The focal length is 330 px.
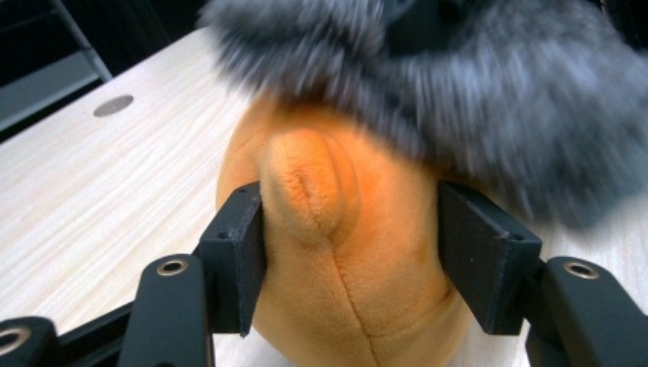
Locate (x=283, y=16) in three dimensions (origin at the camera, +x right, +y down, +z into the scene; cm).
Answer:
(-0.9, -3.9, 7.6)

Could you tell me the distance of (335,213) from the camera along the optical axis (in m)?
0.073

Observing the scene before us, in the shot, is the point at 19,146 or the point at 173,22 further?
the point at 173,22

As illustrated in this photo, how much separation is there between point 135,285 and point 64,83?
1943 millimetres

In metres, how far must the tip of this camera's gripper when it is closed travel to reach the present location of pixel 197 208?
0.168

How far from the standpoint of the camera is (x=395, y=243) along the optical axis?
79 millimetres

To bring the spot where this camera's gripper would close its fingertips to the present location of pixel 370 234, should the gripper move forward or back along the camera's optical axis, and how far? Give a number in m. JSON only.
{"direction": "back", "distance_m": 0.036}

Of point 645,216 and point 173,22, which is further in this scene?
point 173,22

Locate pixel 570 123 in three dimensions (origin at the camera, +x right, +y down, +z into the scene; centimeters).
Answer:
(5.6, -1.4, 7.5)

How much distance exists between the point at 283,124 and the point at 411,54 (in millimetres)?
36

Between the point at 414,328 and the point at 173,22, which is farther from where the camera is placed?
the point at 173,22

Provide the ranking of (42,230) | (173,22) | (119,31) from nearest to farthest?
(42,230), (173,22), (119,31)

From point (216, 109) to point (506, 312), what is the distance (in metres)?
0.337

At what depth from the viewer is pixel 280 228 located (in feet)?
0.259

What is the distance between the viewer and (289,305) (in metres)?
0.084

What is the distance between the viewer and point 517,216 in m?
0.076

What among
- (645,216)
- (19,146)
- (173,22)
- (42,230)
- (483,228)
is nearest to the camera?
(483,228)

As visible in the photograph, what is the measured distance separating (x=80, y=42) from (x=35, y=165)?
1706 mm

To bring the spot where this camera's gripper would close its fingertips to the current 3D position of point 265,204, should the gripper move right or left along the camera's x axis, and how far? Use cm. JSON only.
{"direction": "left", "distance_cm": 2.4}

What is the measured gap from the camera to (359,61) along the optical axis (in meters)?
0.072

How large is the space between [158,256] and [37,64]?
1901 mm

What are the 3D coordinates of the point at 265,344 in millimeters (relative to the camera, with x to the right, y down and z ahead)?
(-30, 81, 166)

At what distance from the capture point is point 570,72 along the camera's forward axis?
75 mm

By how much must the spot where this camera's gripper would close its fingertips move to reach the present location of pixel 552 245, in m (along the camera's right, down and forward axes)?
(0.112, 0.025, 0.061)

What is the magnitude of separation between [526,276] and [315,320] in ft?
0.159

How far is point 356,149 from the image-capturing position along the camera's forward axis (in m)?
0.077

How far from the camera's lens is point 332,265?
7.7 cm
